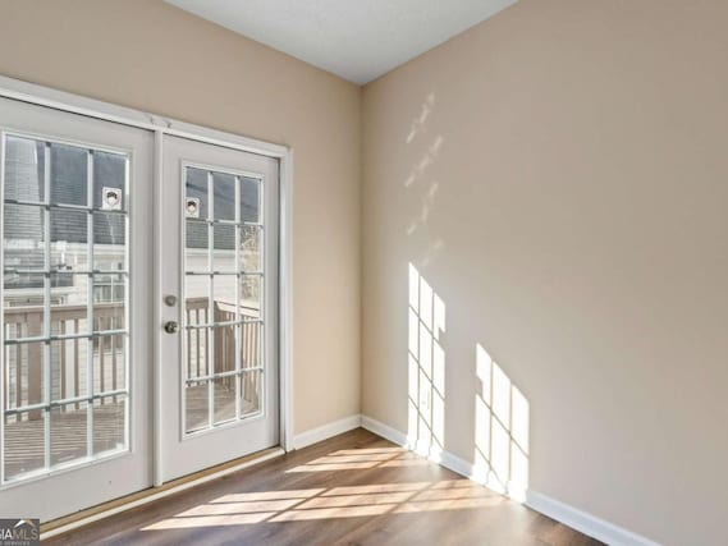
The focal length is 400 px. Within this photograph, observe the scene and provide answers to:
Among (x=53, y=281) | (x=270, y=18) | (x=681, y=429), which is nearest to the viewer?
(x=681, y=429)

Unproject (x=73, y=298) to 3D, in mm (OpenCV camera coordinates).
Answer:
(-1460, 129, 2034)

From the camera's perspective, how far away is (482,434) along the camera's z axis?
237 cm

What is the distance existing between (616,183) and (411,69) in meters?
1.60

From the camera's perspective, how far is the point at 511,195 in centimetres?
221

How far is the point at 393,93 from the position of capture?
291 centimetres

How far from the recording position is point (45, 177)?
1.94 m

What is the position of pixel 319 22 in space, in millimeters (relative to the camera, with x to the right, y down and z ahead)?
(-263, -1481, 2375)

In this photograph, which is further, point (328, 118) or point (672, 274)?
point (328, 118)

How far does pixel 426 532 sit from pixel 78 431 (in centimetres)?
182

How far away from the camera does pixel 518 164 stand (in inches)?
85.6

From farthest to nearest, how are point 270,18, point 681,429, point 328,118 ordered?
point 328,118
point 270,18
point 681,429

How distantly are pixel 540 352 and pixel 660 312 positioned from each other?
572 mm

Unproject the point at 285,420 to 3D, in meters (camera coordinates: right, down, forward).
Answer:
(-0.54, 1.02, 2.79)

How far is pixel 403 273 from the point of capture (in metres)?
2.87

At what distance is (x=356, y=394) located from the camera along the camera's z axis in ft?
10.5

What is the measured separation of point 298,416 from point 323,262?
1.11m

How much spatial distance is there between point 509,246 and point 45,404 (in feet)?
8.19

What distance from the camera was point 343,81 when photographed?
306 centimetres

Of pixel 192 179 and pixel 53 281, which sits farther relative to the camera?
pixel 192 179

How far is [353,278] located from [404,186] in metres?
0.82

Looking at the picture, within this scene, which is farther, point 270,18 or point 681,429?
point 270,18

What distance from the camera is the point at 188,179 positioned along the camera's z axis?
239 cm
